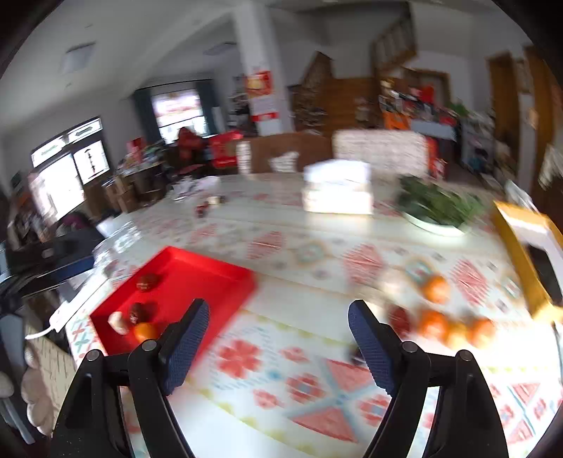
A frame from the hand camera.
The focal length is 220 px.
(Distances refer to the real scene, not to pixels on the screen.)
Input: How far would I have to move to get from the point at x=201, y=399 to the point at x=433, y=285 in a straight line?
Output: 12.0 inches
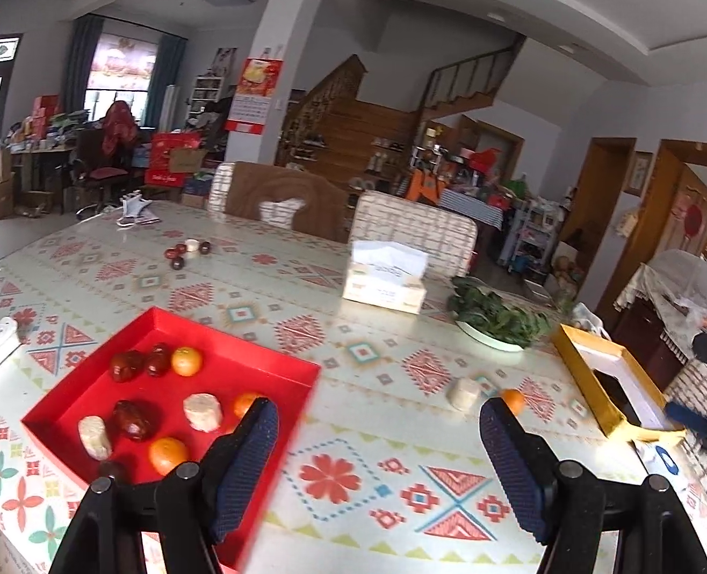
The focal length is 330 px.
Input: How far would I have to move to get from the point at x=522, y=275 to the point at x=528, y=134 in a straight line?
Output: 90.6 inches
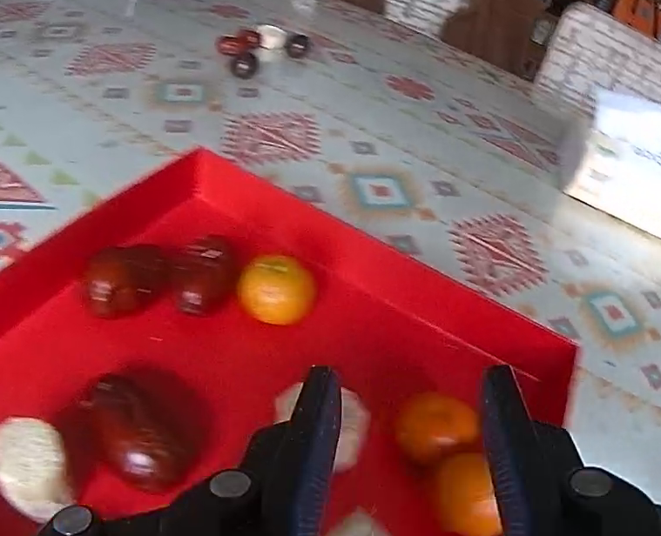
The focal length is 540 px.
Input: How far would I have to move to get from the point at x=537, y=333 to the point at x=369, y=291 in a straight line?
Output: 3.6 inches
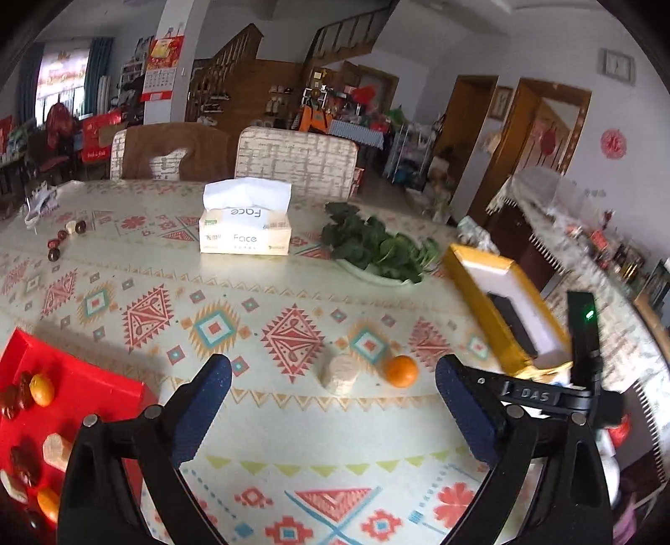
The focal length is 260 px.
Input: How far would I have to move to get from the point at x=315, y=103 to the point at x=287, y=464 in a straight line?
Output: 109.6 inches
